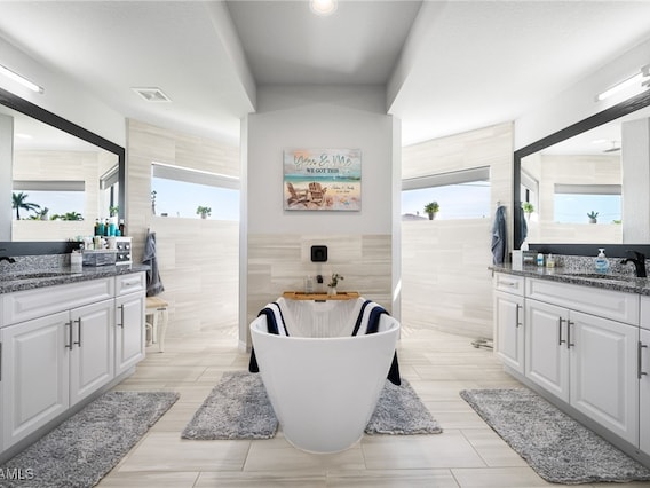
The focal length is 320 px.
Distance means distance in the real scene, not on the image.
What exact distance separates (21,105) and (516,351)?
416cm

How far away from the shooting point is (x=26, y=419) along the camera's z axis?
164cm

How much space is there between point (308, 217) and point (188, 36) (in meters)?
1.81

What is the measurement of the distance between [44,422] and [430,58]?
339 centimetres

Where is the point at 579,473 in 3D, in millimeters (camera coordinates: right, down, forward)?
(1235, 1113, 1569)

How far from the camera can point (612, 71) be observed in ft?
8.03

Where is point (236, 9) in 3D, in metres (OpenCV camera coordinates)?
(-0.64, -1.68, 2.29)

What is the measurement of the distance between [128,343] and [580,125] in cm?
414

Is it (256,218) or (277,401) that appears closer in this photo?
(277,401)

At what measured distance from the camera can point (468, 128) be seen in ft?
12.8

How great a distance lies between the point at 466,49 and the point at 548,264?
1.98 metres

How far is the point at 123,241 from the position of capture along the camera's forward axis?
292 cm

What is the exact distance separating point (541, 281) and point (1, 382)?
10.5 feet

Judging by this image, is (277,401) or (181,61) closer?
(277,401)

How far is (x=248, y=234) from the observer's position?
3337mm

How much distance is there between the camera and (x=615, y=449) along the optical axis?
1755 millimetres

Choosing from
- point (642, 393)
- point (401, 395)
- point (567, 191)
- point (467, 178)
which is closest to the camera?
point (642, 393)

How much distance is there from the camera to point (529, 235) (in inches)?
132

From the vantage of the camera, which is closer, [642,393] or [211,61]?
[642,393]

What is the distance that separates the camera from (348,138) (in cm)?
338

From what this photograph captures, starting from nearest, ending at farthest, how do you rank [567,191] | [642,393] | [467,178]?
[642,393] < [567,191] < [467,178]

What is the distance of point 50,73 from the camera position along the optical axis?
8.35 feet

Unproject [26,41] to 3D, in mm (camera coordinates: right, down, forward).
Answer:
(-2068, -1401, 2197)
